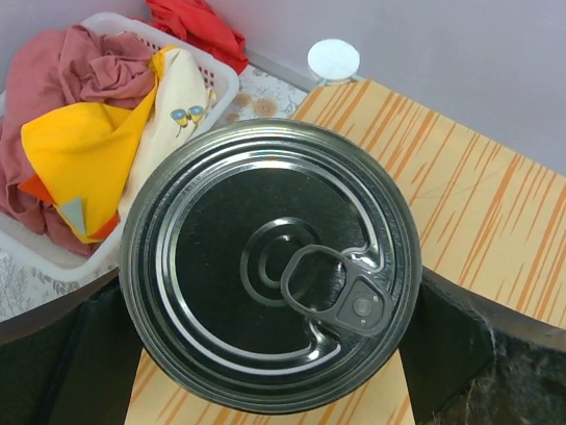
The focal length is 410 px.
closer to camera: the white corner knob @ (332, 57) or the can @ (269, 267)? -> Should be the can.
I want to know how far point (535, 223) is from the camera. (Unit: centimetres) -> 24cm from the camera.
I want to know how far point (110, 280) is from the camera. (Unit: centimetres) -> Close to 11cm.
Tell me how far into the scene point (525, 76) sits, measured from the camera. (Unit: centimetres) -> I'd estimate 49cm.
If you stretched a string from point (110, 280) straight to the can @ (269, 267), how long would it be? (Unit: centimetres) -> It's about 4cm.
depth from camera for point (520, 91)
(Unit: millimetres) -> Estimated at 508mm.
